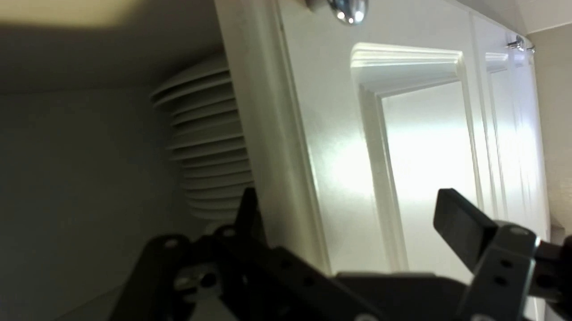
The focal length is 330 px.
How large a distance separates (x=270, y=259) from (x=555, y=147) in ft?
4.91

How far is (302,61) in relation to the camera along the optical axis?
0.411 feet

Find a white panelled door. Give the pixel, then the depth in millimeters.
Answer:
(321, 111), 133 millimeters

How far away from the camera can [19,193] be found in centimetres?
30.1

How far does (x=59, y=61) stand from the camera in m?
0.23

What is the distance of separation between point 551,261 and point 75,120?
0.38 metres

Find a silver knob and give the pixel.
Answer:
(350,9)

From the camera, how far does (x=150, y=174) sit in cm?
37.9

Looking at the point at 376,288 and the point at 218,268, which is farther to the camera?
the point at 218,268

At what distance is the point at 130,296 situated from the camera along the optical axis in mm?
85

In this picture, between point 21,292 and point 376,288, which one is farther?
point 21,292

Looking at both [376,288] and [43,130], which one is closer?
[376,288]

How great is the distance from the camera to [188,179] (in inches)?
12.14

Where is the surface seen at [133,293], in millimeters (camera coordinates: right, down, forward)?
(-40, 35, 86)

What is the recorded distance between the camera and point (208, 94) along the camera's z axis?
269 millimetres

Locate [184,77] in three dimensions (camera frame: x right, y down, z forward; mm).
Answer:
(-80, -66, 256)

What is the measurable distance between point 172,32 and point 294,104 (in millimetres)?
136

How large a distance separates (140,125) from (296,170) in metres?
0.31

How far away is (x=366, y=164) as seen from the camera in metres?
0.16
